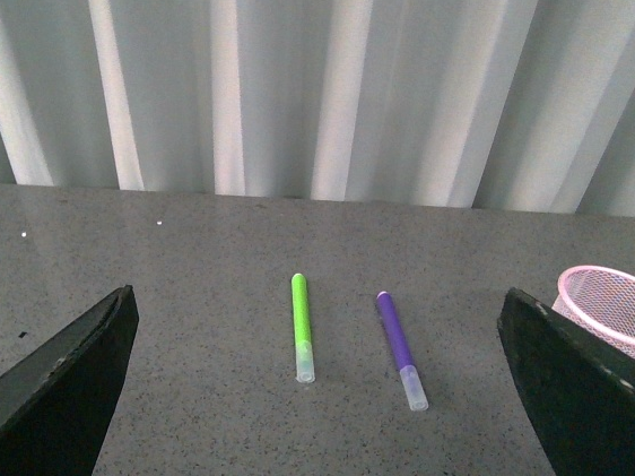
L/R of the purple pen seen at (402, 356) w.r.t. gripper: right
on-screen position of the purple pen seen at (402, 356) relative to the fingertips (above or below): below
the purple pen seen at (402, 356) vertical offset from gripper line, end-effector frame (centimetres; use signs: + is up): -26
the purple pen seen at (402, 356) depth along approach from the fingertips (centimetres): 22
